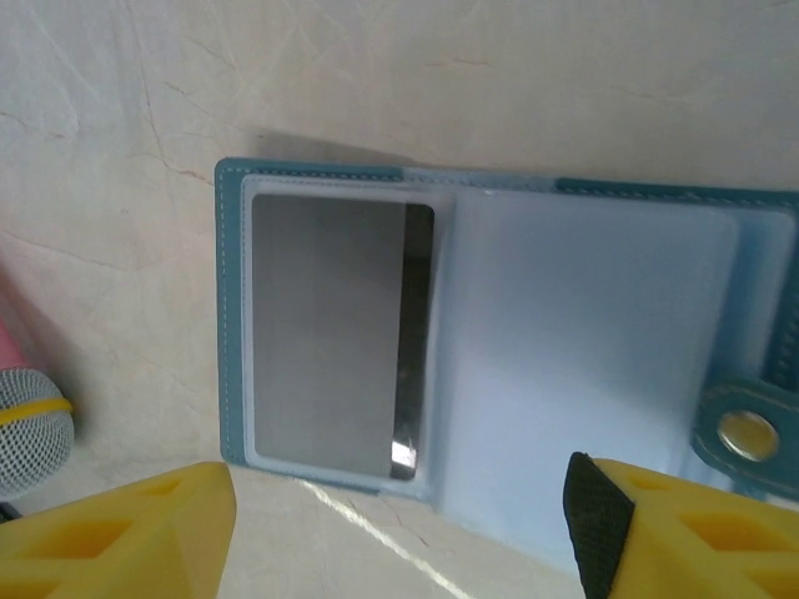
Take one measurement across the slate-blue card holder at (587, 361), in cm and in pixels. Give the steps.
Real span ≈ 10.1 cm
Edge pixels: (495, 538), (515, 175)
Apparent span = sqrt((515 - 495)^2 + (538 - 175)^2) = 364 px
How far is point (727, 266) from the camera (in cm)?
9.9
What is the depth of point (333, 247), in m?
0.14
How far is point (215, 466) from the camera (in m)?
0.09
